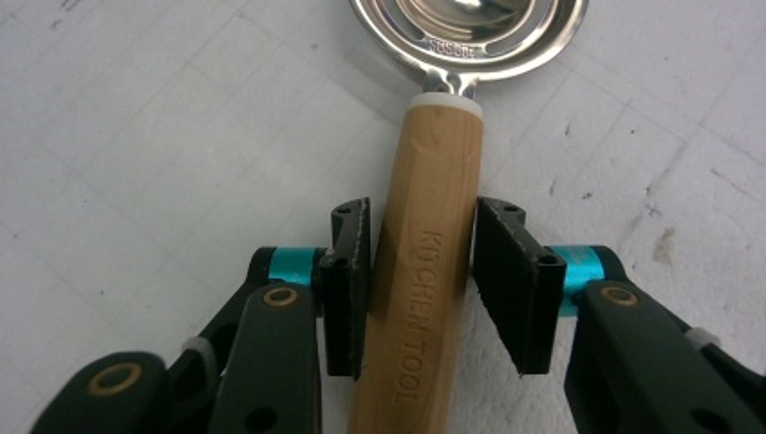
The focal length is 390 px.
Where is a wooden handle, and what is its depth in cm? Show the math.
Pixel: (403, 393)
Endpoints: (375, 260), (466, 274)
Size in the image = sqrt((466 - 375)^2 + (274 - 260)^2) = 92 px
Physical size: about 1.9 cm
Depth = focal length * physical size / size in the image = 390 * 1.9 / 92 = 8.1 cm
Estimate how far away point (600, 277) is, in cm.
6.9
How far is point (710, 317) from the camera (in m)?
0.104
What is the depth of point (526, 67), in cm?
10.3
